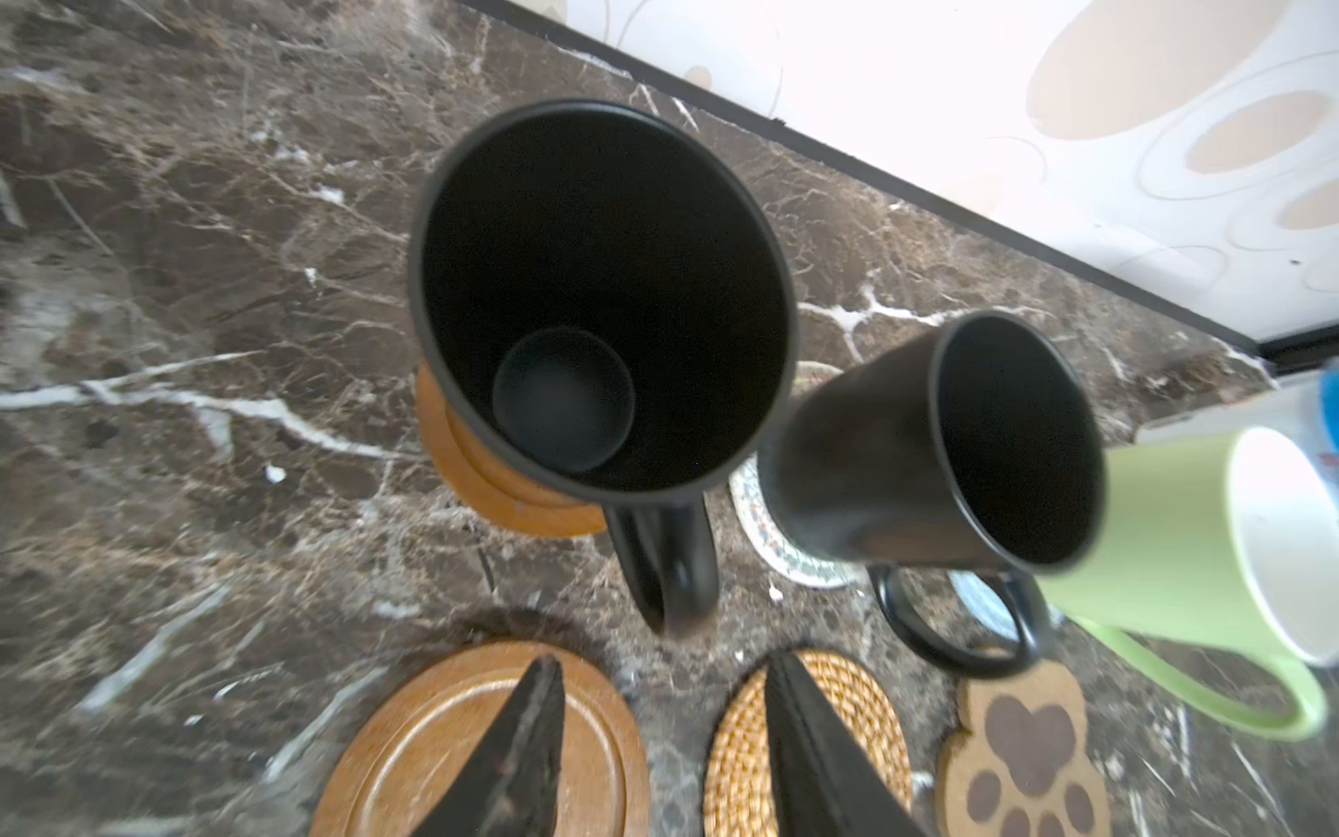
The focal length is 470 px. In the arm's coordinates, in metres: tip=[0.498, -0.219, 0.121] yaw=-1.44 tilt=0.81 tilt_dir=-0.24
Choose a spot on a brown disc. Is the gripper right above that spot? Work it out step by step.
Brown disc: pixel (499, 492)
Spot straight below the gripper: (566, 626)
Gap right in the picture ≈ -0.030 m
Gap up in the picture ≈ 0.047 m
Picture right, in the arm's axes = (cos(yaw), sin(yaw)) = (cos(-1.44), sin(-1.44)) = (0.130, -0.991)
Picture up, in the arm's axes = (-sin(yaw), cos(yaw)) = (0.991, 0.130)
Move = gap right × picture right + gap up × picture up = -0.030 × (0.130, -0.991) + 0.047 × (0.991, 0.130) = (0.043, 0.036) m
Target = tip + move = (0.498, -0.219) + (0.043, 0.036) = (0.541, -0.183) m
Distance to move = √(0.043² + 0.036²) = 0.056 m
Lined up (within 0.02 m)? 0.056 ≥ 0.02, so no
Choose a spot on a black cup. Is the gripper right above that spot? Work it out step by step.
Black cup: pixel (936, 460)
Spot straight below the gripper: (566, 626)
Gap right in the picture ≈ 0.086 m
Gap up in the picture ≈ 0.049 m
Picture right, in the arm's axes = (cos(yaw), sin(yaw)) = (cos(-1.44), sin(-1.44)) = (0.130, -0.991)
Picture up, in the arm's axes = (-sin(yaw), cos(yaw)) = (0.991, 0.130)
Move = gap right × picture right + gap up × picture up = 0.086 × (0.130, -0.991) + 0.049 × (0.991, 0.130) = (0.060, -0.079) m
Target = tip + move = (0.498, -0.219) + (0.060, -0.079) = (0.558, -0.298) m
Distance to move = √(0.060² + (-0.079)²) = 0.099 m
Lined up (within 0.02 m)? 0.099 ≥ 0.02, so no
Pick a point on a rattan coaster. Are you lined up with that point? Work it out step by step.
Rattan coaster: pixel (736, 794)
Spot straight below the gripper: (566, 626)
Gap right in the picture ≈ 0.071 m
Gap up in the picture ≈ -0.064 m
Picture right, in the arm's axes = (cos(yaw), sin(yaw)) = (cos(-1.44), sin(-1.44)) = (0.130, -0.991)
Picture up, in the arm's axes = (-sin(yaw), cos(yaw)) = (0.991, 0.130)
Move = gap right × picture right + gap up × picture up = 0.071 × (0.130, -0.991) + (-0.064) × (0.991, 0.130) = (-0.054, -0.079) m
Target = tip + move = (0.498, -0.219) + (-0.054, -0.079) = (0.444, -0.298) m
Distance to move = √((-0.054)² + (-0.079)²) = 0.096 m
Lined up (within 0.02 m)? 0.096 ≥ 0.02, so no
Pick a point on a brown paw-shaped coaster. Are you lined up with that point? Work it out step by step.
Brown paw-shaped coaster: pixel (1020, 782)
Spot straight below the gripper: (566, 626)
Gap right in the picture ≈ 0.233 m
Gap up in the picture ≈ -0.081 m
Picture right, in the arm's axes = (cos(yaw), sin(yaw)) = (cos(-1.44), sin(-1.44)) = (0.130, -0.991)
Picture up, in the arm's axes = (-sin(yaw), cos(yaw)) = (0.991, 0.130)
Move = gap right × picture right + gap up × picture up = 0.233 × (0.130, -0.991) + (-0.081) × (0.991, 0.130) = (-0.050, -0.241) m
Target = tip + move = (0.498, -0.219) + (-0.050, -0.241) = (0.448, -0.460) m
Distance to move = √((-0.050)² + (-0.241)²) = 0.246 m
Lined up (within 0.02 m)? 0.246 ≥ 0.02, so no
